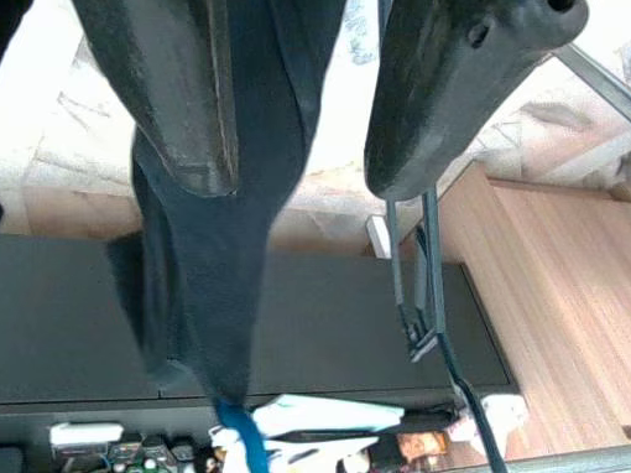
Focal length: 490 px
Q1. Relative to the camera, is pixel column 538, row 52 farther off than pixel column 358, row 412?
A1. no

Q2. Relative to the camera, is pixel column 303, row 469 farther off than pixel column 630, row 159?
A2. no

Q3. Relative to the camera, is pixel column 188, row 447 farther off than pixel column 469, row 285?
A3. no

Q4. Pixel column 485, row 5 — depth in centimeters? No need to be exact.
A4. 6 cm

